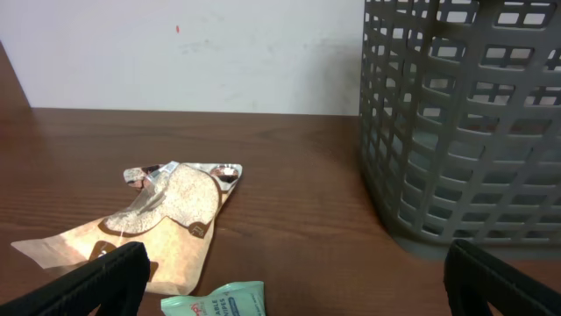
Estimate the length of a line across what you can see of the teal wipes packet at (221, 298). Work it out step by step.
Actual span ≈ 8.0 cm
Endpoints: (167, 298), (264, 298)
Span in pixels = 264 - 167 = 97 px
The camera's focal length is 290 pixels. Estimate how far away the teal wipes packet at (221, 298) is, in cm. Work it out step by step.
Distance = focal length · actual span / span in pixels = 290 · 8.0 / 97 = 23.9 cm
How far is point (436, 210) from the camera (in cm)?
26.3
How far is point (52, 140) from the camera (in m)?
0.505
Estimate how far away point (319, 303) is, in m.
0.258
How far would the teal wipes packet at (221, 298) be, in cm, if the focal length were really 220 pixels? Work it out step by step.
Distance = focal length · actual span / span in pixels = 220 · 8.0 / 97 = 18.1 cm
